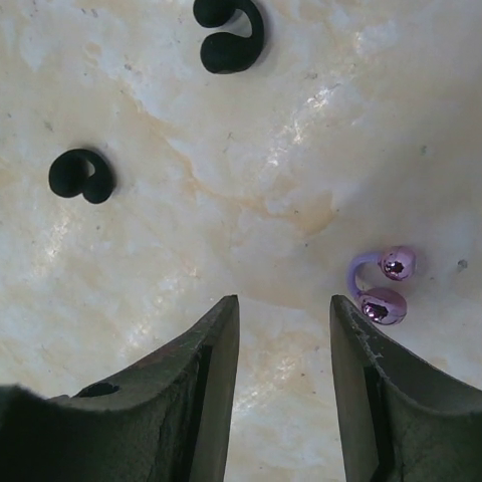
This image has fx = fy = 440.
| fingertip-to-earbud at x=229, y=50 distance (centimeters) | 8.6 |
